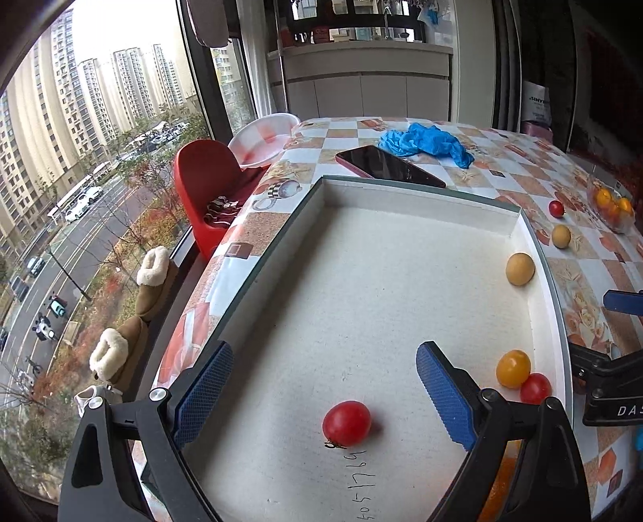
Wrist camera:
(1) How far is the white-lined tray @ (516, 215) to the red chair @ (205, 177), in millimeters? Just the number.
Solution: 889
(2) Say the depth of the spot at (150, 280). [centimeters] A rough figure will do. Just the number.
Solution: 64
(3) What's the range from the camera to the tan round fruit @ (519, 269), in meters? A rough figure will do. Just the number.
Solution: 0.15
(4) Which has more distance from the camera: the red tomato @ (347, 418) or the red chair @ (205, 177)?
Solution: red chair
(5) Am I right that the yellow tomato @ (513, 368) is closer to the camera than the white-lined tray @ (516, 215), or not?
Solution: Yes
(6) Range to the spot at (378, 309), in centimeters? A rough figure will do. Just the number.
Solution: 17
